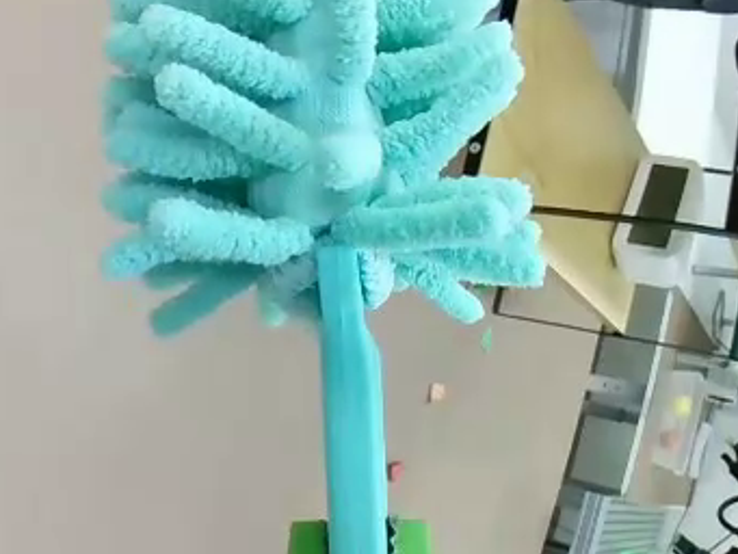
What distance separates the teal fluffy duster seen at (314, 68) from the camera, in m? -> Around 0.12 m.
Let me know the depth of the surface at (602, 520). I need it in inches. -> The surface at (602, 520) sits about 81 in away.
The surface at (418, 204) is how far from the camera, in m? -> Estimated at 0.13 m.
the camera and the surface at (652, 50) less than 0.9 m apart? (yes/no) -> no
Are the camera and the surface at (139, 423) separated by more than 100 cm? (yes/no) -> no
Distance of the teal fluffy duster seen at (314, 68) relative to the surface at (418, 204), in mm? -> Around 28 mm.
